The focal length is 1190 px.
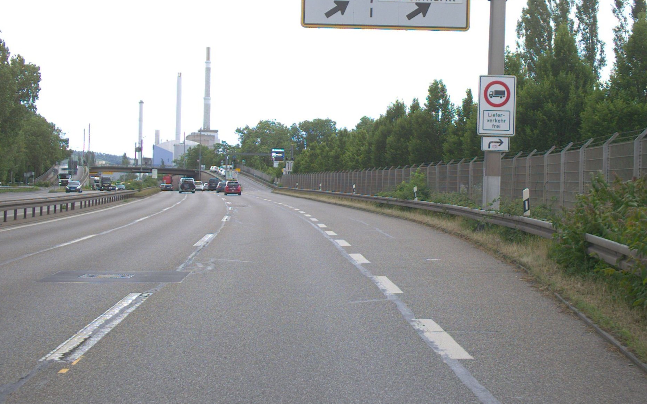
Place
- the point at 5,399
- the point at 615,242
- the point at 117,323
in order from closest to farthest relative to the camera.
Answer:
1. the point at 5,399
2. the point at 117,323
3. the point at 615,242

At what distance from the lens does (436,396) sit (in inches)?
333

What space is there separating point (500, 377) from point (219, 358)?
2.46m

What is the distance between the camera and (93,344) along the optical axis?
11.1 metres

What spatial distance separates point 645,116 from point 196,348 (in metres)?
24.6

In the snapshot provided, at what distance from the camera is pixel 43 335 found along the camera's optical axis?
11756 mm

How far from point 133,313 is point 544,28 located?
227ft

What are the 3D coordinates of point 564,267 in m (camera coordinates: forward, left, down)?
(18.67, -3.78, 1.01)

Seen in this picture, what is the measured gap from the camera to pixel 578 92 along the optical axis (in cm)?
4102

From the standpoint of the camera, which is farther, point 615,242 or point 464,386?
point 615,242

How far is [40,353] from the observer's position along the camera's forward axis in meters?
10.5

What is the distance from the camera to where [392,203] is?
6000cm

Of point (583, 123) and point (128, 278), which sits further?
point (583, 123)

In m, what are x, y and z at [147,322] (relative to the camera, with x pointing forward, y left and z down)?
(12.87, 1.90, 1.29)

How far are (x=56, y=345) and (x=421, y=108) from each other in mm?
63576

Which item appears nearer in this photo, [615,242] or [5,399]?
[5,399]

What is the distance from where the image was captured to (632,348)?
10463 mm

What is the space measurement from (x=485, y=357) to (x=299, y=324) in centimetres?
280

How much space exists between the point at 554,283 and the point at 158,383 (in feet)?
29.4

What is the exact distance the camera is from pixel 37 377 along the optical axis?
30.3ft

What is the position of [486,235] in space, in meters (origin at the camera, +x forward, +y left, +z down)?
(30.05, -4.10, 0.85)

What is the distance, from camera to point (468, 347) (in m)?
10.9

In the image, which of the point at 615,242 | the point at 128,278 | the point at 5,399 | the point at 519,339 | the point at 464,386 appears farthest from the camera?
the point at 128,278
